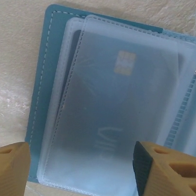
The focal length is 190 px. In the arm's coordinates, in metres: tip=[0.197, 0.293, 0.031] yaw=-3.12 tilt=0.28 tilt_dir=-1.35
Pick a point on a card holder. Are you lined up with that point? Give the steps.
Card holder: pixel (40, 89)
Going straight down, the gripper lands at: (84, 140)
Error right in the picture ~ -0.023 m
Error up in the picture ~ 0.028 m
Picture right, in the arm's axes = (cos(yaw), sin(yaw)) = (cos(-3.12), sin(-3.12)) = (-1.000, -0.022)
Picture up, in the arm's axes = (-sin(yaw), cos(yaw)) = (0.022, -1.000)
Move = error right * picture right + error up * picture up = -0.023 * (-1.000, -0.022) + 0.028 * (0.022, -1.000) = (0.024, -0.027) m
Goal = tip + move = (0.197, 0.293) + (0.024, -0.027) = (0.221, 0.266) m
Length of the move = sqrt(0.024**2 + (-0.027)**2) = 0.036 m
Lined up (within 0.02 m)? 0.036 >= 0.02, so no
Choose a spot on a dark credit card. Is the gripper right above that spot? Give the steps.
Dark credit card: pixel (121, 107)
Going straight down, the gripper lands at: (84, 140)
Error right in the picture ~ 0.019 m
Error up in the picture ~ 0.020 m
Picture right, in the arm's axes = (cos(yaw), sin(yaw)) = (cos(-3.12), sin(-3.12)) = (-1.000, -0.022)
Picture up, in the arm's axes = (-sin(yaw), cos(yaw)) = (0.022, -1.000)
Move = error right * picture right + error up * picture up = 0.019 * (-1.000, -0.022) + 0.020 * (0.022, -1.000) = (-0.019, -0.020) m
Goal = tip + move = (0.197, 0.293) + (-0.019, -0.020) = (0.178, 0.273) m
Length of the move = sqrt((-0.019)**2 + (-0.020)**2) = 0.028 m
Lined up (within 0.02 m)? 0.028 >= 0.02, so no
